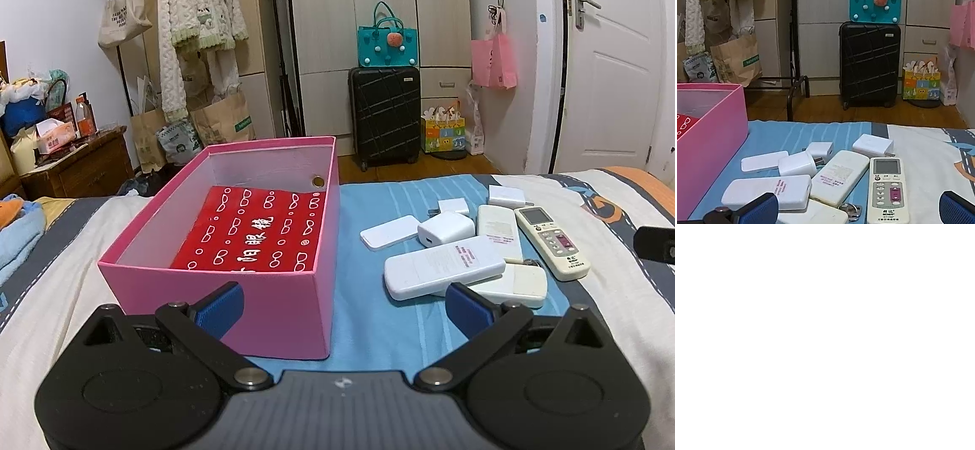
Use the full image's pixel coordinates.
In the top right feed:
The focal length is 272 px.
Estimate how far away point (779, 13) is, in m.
1.690
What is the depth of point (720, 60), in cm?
144.0
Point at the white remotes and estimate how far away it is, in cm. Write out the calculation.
Location: (887, 195)
Endpoints: (869, 194), (904, 194)
Apparent span = 904 - 869 = 35 px
Physical span ≈ 4.6 cm
Depth = focal length × physical span / apparent span = 272 × 4.6 / 35 = 35.7 cm
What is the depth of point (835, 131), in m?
0.545
